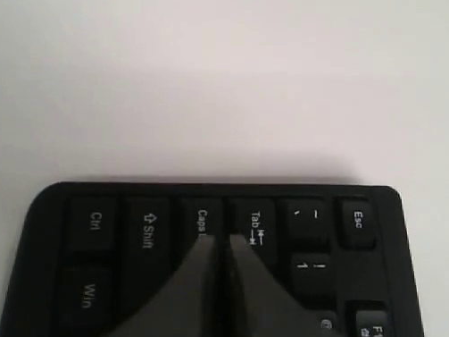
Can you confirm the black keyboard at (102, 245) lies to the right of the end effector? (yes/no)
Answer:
no
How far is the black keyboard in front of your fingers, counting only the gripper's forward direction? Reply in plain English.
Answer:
The axial distance from the jaws to the black keyboard is 0.032 m.
